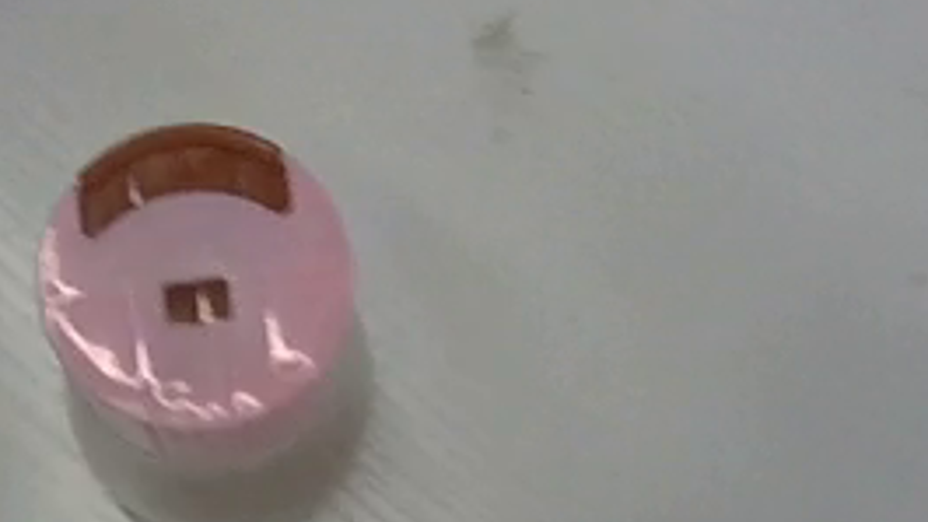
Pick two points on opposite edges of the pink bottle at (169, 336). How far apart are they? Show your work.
Actual span ≈ 4.3 cm
Edge pixels: (59, 352), (354, 310)
Span in the image = √((354 − 59)² + (352 − 310)²) = 298 px
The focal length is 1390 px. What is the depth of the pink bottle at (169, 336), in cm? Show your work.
Depth = focal length × actual span / span in the image = 1390 × 4.3 / 298 = 20.1 cm
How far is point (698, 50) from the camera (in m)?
0.319
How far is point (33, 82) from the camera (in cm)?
31.6
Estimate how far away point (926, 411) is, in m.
0.308
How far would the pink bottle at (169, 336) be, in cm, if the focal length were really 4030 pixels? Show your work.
Depth = focal length × actual span / span in the image = 4030 × 4.3 / 298 = 58.2 cm
